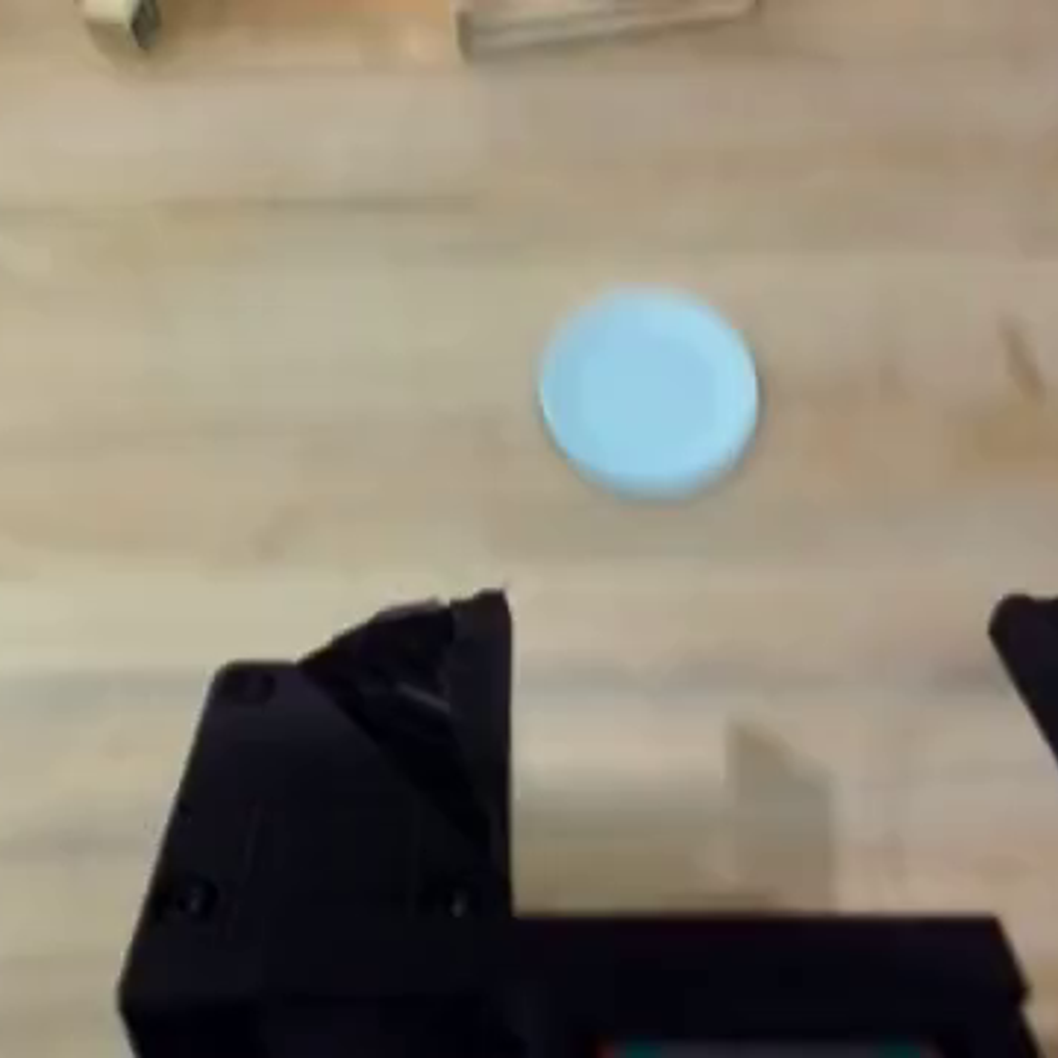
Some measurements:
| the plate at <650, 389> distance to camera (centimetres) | 57.2 |
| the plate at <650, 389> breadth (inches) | 4.6 |
